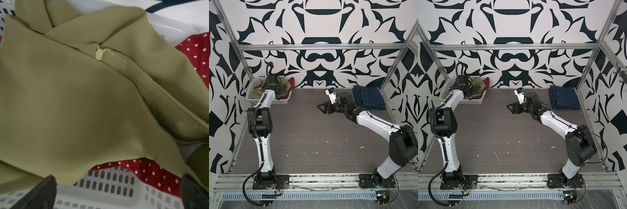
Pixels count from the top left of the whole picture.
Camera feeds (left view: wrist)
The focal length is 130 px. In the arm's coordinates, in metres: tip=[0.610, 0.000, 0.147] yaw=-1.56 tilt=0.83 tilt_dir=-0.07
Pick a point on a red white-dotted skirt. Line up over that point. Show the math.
Red white-dotted skirt: at (207, 57)
Where the gripper would land: (108, 173)
Offset right in the picture ≈ 0.105 m
Offset up in the picture ≈ 0.117 m
Picture right, in the arm's axes = (cos(yaw), sin(yaw)) = (cos(-1.56), sin(-1.56)) = (0.011, -1.000)
Picture up, in the arm's axes = (-sin(yaw), cos(yaw)) = (1.000, 0.011)
Move = offset right * picture right + offset up * picture up = 0.105 * (0.011, -1.000) + 0.117 * (1.000, 0.011) = (0.118, -0.104) m
New position = tip + move = (0.610, 0.000) + (0.118, -0.104) = (0.728, -0.104) m
Length of the move = sqrt(0.118^2 + (-0.104)^2) = 0.157 m
Lined up to begin with (within 0.02 m)? 0.157 >= 0.02, so no
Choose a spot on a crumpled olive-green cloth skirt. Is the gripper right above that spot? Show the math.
Crumpled olive-green cloth skirt: at (51, 104)
Where the gripper would land: (108, 173)
Offset right in the picture ≈ -0.073 m
Offset up in the picture ≈ 0.078 m
Picture right, in the arm's axes = (cos(yaw), sin(yaw)) = (cos(-1.56), sin(-1.56)) = (0.011, -1.000)
Picture up, in the arm's axes = (-sin(yaw), cos(yaw)) = (1.000, 0.011)
Move = offset right * picture right + offset up * picture up = -0.073 * (0.011, -1.000) + 0.078 * (1.000, 0.011) = (0.077, 0.074) m
New position = tip + move = (0.610, 0.000) + (0.077, 0.074) = (0.687, 0.074) m
Length of the move = sqrt(0.077^2 + 0.074^2) = 0.107 m
Lined up (within 0.02 m)? 0.107 >= 0.02, so no
